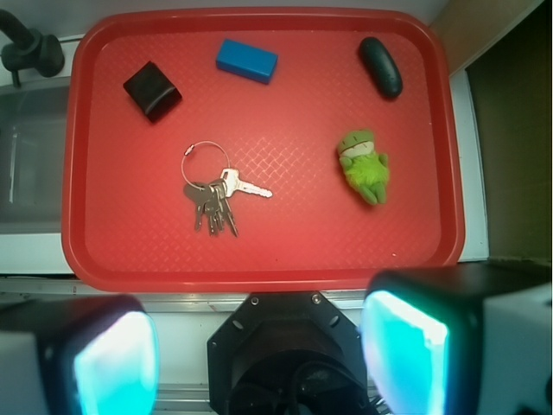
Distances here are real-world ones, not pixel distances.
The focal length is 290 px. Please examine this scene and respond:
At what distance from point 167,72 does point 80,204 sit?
167mm

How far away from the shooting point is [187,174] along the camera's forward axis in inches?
11.54

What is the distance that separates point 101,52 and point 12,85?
4.80 inches

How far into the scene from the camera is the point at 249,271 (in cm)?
28.6

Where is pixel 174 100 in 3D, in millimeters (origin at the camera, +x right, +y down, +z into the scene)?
(-91, -115, 292)

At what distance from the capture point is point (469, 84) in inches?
12.24

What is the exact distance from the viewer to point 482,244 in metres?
0.300

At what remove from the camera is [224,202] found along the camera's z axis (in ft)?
0.950

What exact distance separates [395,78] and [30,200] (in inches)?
16.31

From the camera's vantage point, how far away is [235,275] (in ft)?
0.921

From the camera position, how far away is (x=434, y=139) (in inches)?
11.78

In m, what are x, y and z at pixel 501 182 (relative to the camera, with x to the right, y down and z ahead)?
(0.254, -0.031, 0.284)

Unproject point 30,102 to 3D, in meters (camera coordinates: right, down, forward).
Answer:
(-0.269, -0.127, 0.306)

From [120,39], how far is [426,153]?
36.1cm

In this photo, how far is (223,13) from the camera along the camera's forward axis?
29.2 centimetres

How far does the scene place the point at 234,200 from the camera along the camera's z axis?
29.2cm

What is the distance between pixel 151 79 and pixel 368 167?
234 mm

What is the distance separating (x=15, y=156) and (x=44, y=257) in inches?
4.80
